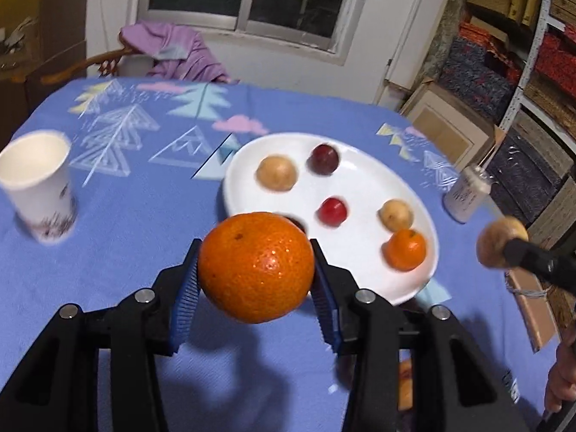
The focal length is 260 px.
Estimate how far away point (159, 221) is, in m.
0.244
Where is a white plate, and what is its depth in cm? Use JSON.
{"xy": [361, 179], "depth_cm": 35.4}
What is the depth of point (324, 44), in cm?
133.2
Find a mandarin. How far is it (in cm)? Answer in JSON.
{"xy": [257, 261], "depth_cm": 9.0}
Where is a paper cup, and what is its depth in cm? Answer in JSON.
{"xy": [30, 168], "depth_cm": 16.0}
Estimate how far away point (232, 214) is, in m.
0.223
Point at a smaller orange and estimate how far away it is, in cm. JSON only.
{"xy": [404, 251], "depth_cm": 22.6}
